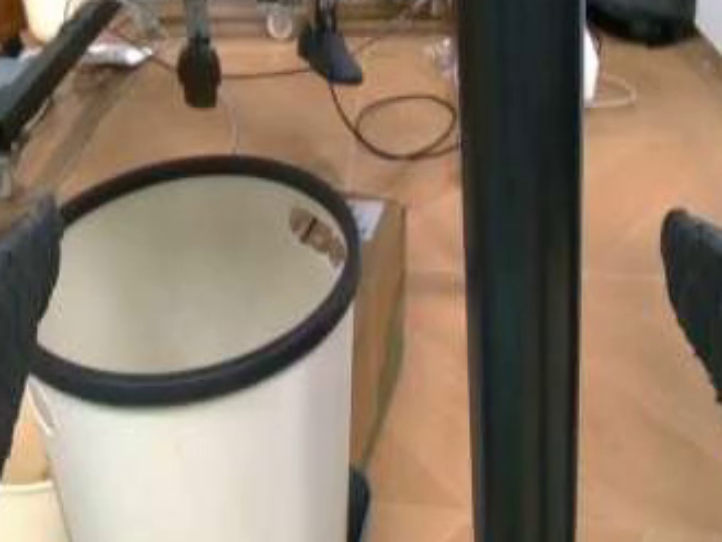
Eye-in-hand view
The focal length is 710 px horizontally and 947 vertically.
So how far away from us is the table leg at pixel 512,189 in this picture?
29 cm
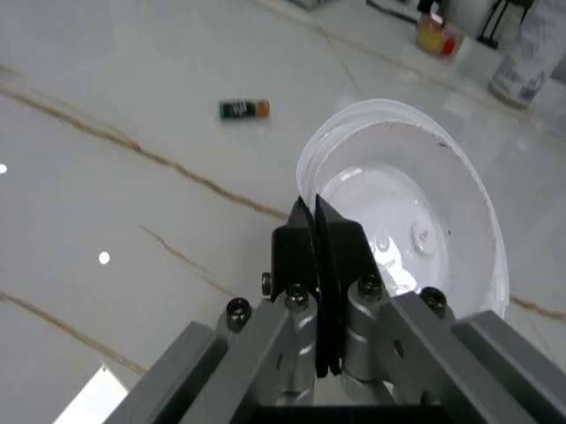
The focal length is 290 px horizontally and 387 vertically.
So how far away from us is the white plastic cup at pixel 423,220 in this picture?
16 cm
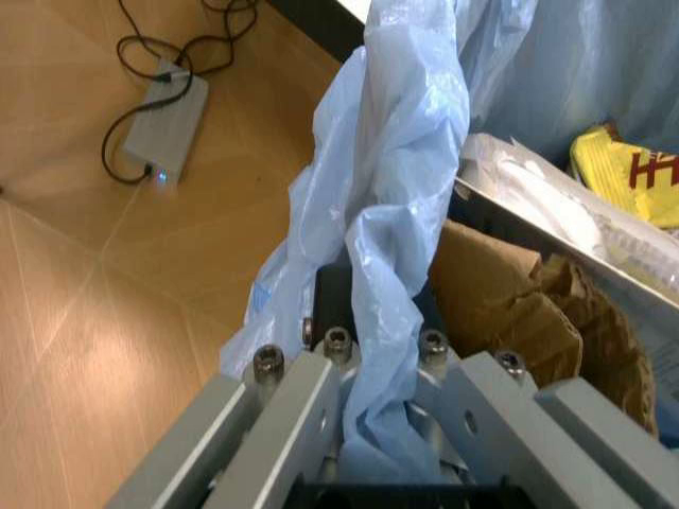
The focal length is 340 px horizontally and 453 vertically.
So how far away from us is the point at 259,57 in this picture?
118 cm
